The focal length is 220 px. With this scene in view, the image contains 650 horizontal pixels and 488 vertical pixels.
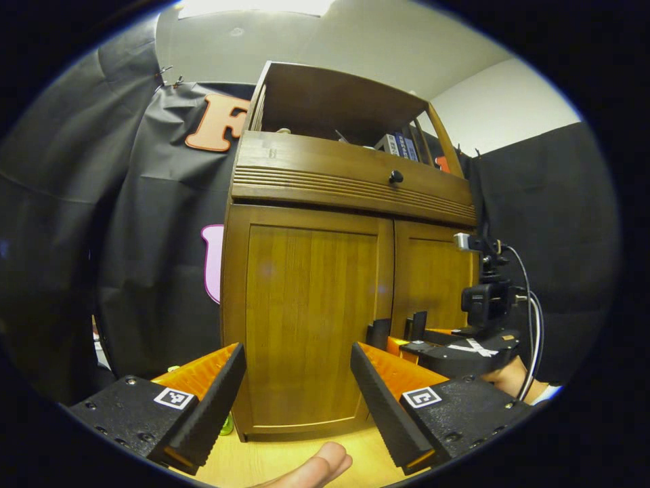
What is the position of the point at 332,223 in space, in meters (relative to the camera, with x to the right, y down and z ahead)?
(0.011, -0.035, 0.324)

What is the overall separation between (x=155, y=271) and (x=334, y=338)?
0.521 metres

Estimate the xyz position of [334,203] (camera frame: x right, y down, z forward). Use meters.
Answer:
(0.015, -0.069, 0.323)

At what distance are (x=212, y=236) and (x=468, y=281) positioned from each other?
0.718m

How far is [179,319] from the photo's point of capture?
514mm

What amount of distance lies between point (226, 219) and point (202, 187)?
431 mm

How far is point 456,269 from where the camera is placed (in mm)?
414

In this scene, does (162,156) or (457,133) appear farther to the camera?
(457,133)

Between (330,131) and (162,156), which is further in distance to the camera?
(330,131)

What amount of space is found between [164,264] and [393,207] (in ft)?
1.990

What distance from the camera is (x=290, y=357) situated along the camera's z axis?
0.278 m

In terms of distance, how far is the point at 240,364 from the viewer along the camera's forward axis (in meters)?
0.124

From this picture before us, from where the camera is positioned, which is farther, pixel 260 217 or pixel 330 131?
pixel 330 131

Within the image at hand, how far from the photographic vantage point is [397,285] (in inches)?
13.80

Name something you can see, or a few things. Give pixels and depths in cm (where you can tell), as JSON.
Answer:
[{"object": "light wooden table", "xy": [271, 461]}, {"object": "dark knob", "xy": [395, 177], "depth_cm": 35.2}, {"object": "wooden shoe cabinet", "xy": [338, 196], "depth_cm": 32.8}]

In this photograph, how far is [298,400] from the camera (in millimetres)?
272

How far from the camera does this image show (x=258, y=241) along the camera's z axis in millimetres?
284

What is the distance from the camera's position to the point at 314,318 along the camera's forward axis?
29.8 centimetres
